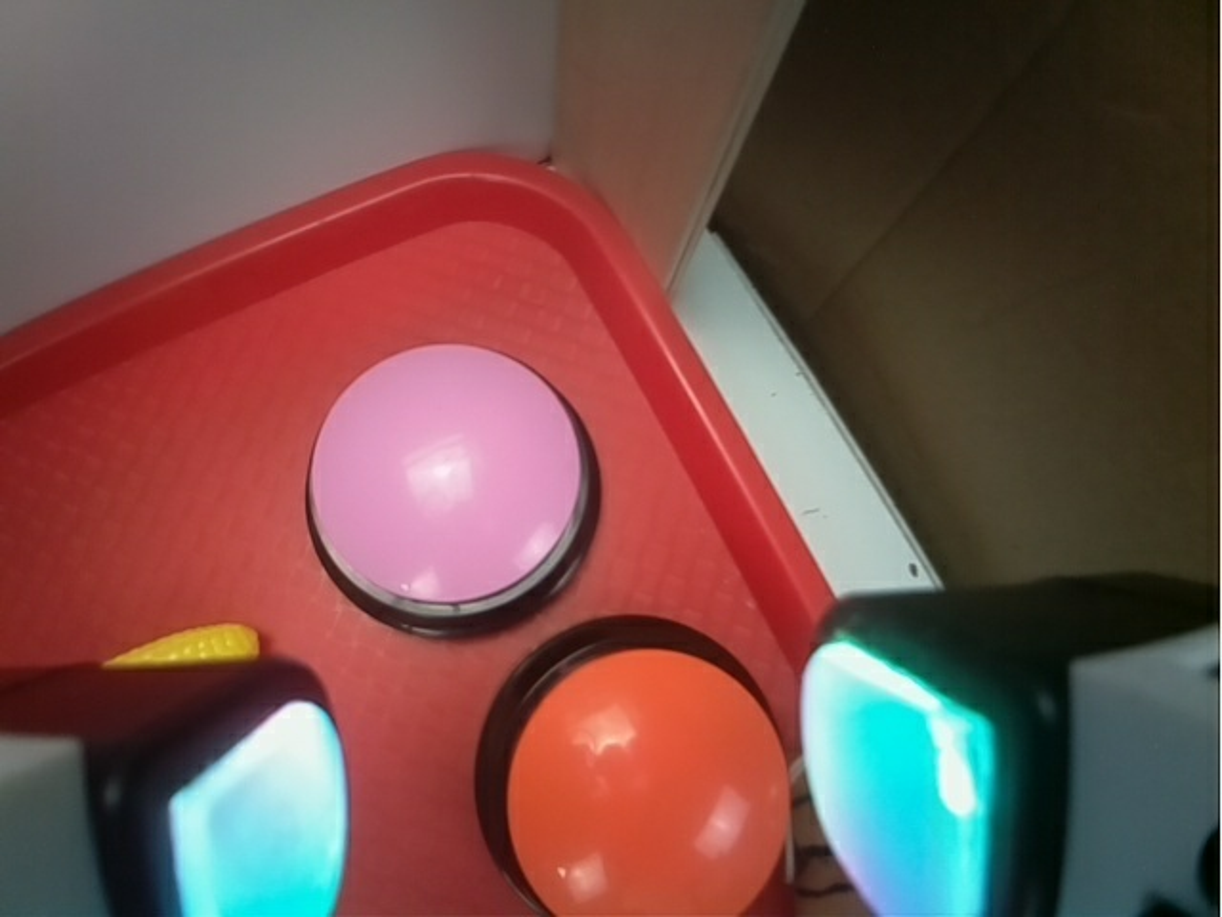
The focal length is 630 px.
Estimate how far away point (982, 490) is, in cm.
20.8
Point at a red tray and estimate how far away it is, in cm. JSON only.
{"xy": [172, 308], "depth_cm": 19.7}
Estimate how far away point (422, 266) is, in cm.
21.6
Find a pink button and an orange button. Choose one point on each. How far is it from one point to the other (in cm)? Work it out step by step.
Pink button: pixel (445, 478), depth ≈ 16.1 cm
Orange button: pixel (644, 784), depth ≈ 14.7 cm
Gap in the image plane ≈ 8.7 cm
Depth gap = 16.1 - 14.7 = 1.4 cm
Straight-line distance = √(gap in the image plane² + depth gap²) = √(8.7² + 1.4²) = 8.8 cm
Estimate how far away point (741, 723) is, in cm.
15.3
